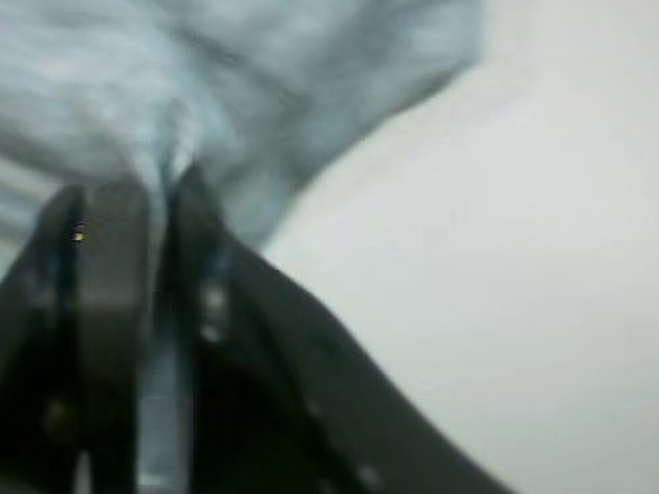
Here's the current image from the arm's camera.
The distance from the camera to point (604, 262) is 17.7 cm.
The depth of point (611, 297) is 17.8 cm.
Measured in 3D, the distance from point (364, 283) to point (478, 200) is 3.1 cm.
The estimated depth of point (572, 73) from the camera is 17.2 cm.
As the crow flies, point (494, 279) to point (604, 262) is 2.5 cm.
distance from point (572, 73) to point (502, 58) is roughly 1.6 cm
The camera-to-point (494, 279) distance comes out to 17.0 cm.
